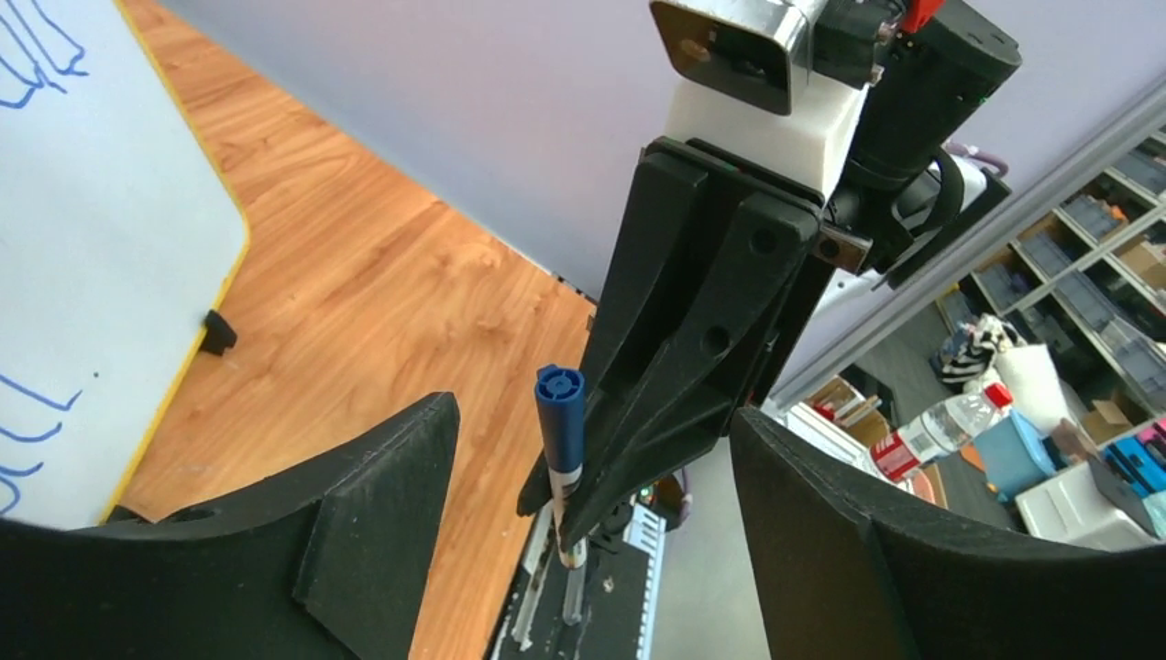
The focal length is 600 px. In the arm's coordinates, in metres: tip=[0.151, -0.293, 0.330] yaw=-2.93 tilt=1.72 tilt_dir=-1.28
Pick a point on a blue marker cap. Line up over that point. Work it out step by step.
Blue marker cap: pixel (560, 399)
Spot straight below the gripper: (577, 425)
Offset right in the picture ≈ -0.010 m
Offset up in the picture ≈ -0.004 m
Picture right, in the arm's axes = (cos(yaw), sin(yaw)) = (cos(-2.93), sin(-2.93)) = (-0.978, -0.210)
Picture up, in the arm's axes = (-sin(yaw), cos(yaw)) = (0.210, -0.978)
Move = offset right × picture right + offset up × picture up = -0.010 × (-0.978, -0.210) + (-0.004) × (0.210, -0.978) = (0.009, 0.006) m
Goal = tip + move = (0.151, -0.293) + (0.009, 0.006) = (0.160, -0.287) m
Length of the move = √(0.009² + 0.006²) = 0.011 m
Lined up before moving (within 0.02 m)? 0.011 < 0.02, so yes
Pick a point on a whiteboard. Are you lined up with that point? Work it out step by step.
Whiteboard: pixel (123, 230)
Spot straight below the gripper: (577, 425)
Offset right in the picture ≈ -0.212 m
Offset up in the picture ≈ 0.207 m
Picture right, in the arm's axes = (cos(yaw), sin(yaw)) = (cos(-2.93), sin(-2.93)) = (-0.978, -0.210)
Picture up, in the arm's axes = (-sin(yaw), cos(yaw)) = (0.210, -0.978)
Move = offset right × picture right + offset up × picture up = -0.212 × (-0.978, -0.210) + 0.207 × (0.210, -0.978) = (0.251, -0.158) m
Goal = tip + move = (0.151, -0.293) + (0.251, -0.158) = (0.402, -0.451) m
Length of the move = √(0.251² + (-0.158)²) = 0.297 m
Lined up (within 0.02 m)? 0.297 ≥ 0.02, so no
